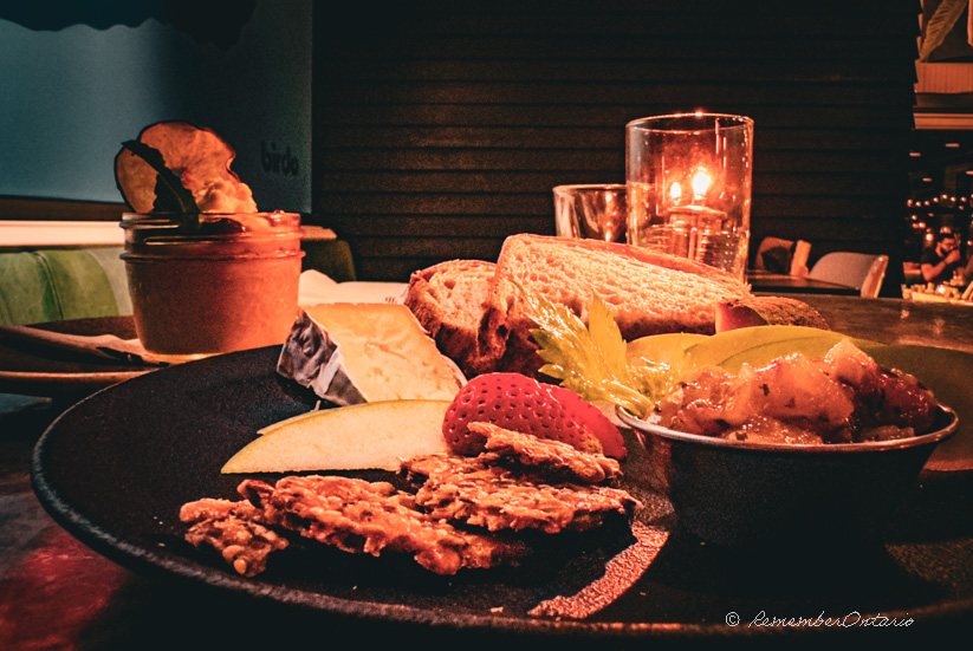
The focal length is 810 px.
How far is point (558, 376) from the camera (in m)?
0.235
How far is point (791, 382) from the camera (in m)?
0.165
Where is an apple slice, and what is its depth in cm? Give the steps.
Position in the image: (346, 438)
Opposite edges: (226, 462), (441, 422)
Size in pixels = sqrt((441 - 226)^2 + (462 - 422)^2) = 219 px
Real size: about 5.9 cm
Distance from the camera = focal length * real size / size in pixels = 810 * 5.9 / 219 = 21.8 cm
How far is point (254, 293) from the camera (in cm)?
31.9
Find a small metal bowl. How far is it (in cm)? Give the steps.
Position in the image: (783, 483)
Opposite edges: (648, 483), (913, 483)
Size in pixels = 913 - 648 = 265 px
Real size: about 5.2 cm
Distance from the camera = focal length * real size / size in pixels = 810 * 5.2 / 265 = 15.9 cm
